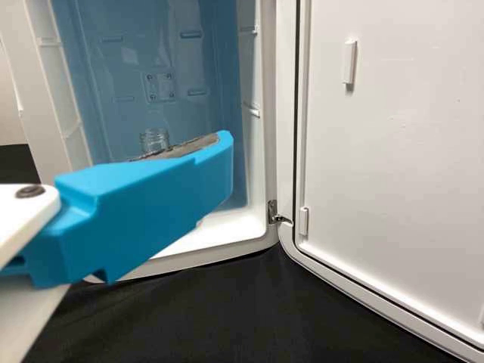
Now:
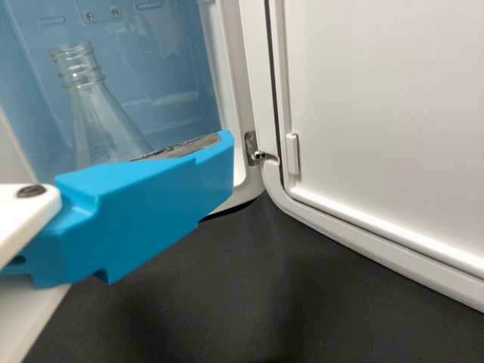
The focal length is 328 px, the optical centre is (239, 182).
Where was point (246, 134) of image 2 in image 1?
[270, 201]
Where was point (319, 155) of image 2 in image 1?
[322, 225]
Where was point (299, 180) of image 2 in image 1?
[306, 239]
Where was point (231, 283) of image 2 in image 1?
[255, 311]
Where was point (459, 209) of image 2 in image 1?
[409, 273]
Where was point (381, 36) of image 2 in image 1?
[366, 164]
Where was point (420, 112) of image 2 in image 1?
[388, 211]
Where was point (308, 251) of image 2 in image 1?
[311, 292]
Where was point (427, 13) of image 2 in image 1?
[392, 160]
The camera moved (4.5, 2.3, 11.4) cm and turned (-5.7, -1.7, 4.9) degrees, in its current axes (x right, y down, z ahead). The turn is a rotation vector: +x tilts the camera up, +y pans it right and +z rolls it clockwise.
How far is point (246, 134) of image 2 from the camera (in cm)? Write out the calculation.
In image 1: (270, 201)
Lens distortion: small
Corrected for the turn = (270, 201) rotated by (5.7, 1.7, -4.9) degrees = (280, 165)
Disparity in x = 280 − 246 = 34 px
Pixels from centre = 280 − 239 = 41 px
Depth = (focal length × move right − pixels from centre × move ahead) / disparity = (328 × 4.5 − 41 × 11.4) / 34 = (1476 − 467.4) / 34 = 1008.6 / 34 = 29.7 cm
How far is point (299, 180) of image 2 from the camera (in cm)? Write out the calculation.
In image 1: (306, 239)
Lens distortion: small
Corrected for the turn = (306, 239) rotated by (5.7, 1.7, -4.9) degrees = (319, 200)
Disparity in x = 319 − 299 = 20 px
Pixels from centre = 319 − 239 = 80 px
Depth = (focal length × move right − pixels from centre × move ahead) / disparity = (328 × 4.5 − 80 × 11.4) / 20 = (1476 − 912) / 20 = 564 / 20 = 28.2 cm
